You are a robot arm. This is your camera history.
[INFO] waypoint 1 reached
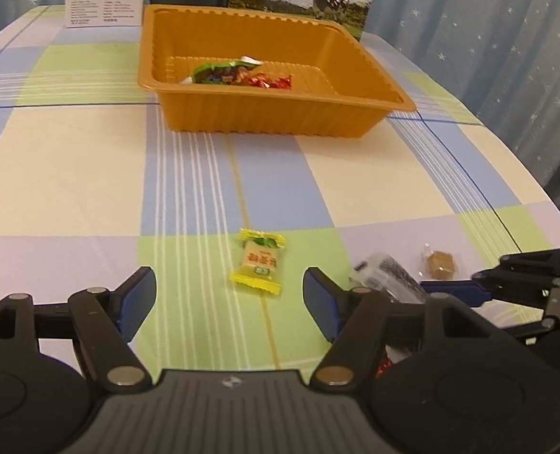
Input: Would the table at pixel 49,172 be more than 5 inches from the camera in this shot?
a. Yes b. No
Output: a. Yes
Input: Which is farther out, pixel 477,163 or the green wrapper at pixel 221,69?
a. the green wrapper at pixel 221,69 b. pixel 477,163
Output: b. pixel 477,163
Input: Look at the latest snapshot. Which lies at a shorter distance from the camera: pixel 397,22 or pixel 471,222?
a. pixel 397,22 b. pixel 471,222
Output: b. pixel 471,222
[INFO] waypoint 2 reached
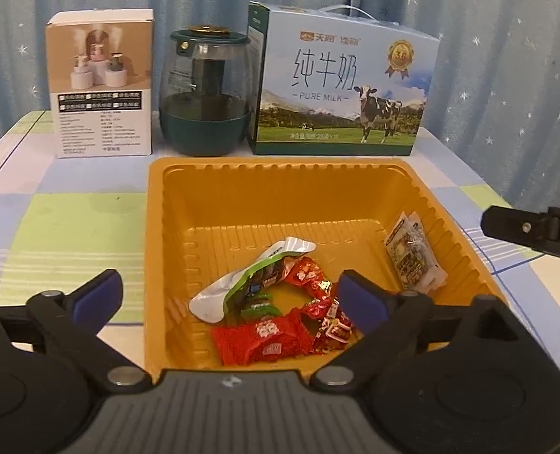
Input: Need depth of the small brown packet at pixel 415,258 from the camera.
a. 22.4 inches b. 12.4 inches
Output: b. 12.4 inches
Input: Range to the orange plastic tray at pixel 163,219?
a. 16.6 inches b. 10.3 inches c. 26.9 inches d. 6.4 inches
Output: b. 10.3 inches
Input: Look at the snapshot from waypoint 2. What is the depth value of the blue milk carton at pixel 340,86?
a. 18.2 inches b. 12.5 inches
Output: a. 18.2 inches
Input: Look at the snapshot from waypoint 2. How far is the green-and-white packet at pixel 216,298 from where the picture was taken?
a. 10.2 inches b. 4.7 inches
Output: a. 10.2 inches
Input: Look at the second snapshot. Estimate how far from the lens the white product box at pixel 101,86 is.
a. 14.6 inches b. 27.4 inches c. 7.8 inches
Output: a. 14.6 inches
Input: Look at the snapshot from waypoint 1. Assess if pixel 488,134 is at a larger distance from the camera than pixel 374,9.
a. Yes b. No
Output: b. No
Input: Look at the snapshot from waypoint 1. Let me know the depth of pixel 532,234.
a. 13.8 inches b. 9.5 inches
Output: a. 13.8 inches
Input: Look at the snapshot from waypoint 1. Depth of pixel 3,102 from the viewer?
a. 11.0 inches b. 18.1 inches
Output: a. 11.0 inches
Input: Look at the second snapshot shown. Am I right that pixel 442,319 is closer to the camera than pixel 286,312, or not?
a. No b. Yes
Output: b. Yes
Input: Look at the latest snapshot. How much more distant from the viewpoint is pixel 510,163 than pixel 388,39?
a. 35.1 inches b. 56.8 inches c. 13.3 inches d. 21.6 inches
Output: c. 13.3 inches
